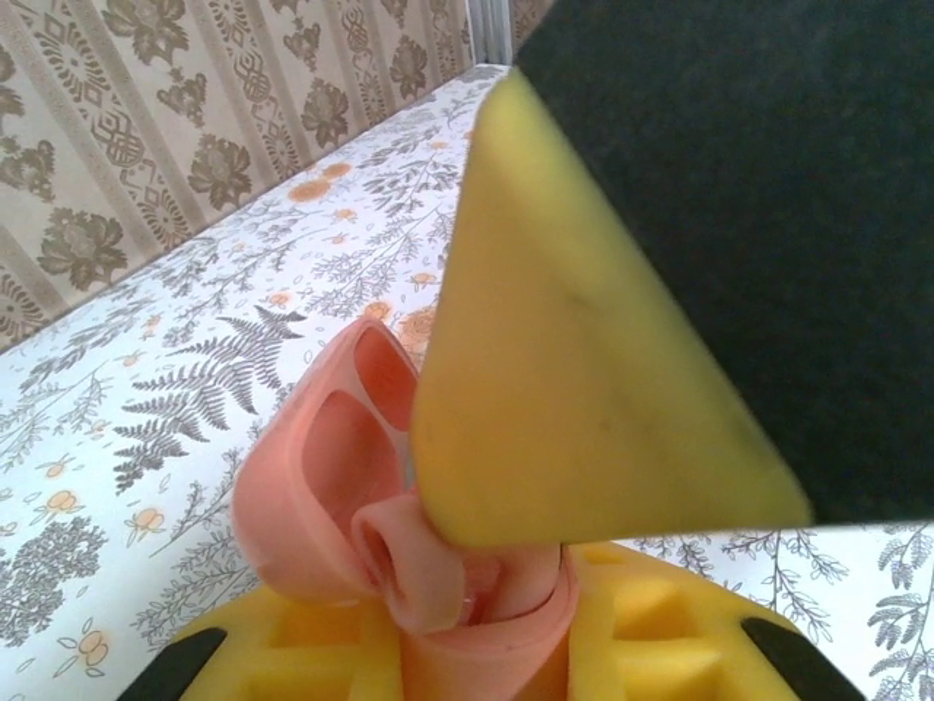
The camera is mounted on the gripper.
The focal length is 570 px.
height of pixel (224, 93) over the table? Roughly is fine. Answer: 83mm
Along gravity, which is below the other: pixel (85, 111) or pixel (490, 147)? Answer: Pixel (85, 111)
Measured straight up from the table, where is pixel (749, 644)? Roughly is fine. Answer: 180mm
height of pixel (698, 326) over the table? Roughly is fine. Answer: 224mm
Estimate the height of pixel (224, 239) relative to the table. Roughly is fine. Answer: 0mm
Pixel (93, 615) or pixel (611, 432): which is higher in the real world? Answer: Pixel (611, 432)
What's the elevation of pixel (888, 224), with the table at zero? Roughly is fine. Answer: 229mm
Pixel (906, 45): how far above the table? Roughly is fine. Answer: 234mm
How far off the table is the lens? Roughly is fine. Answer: 245mm
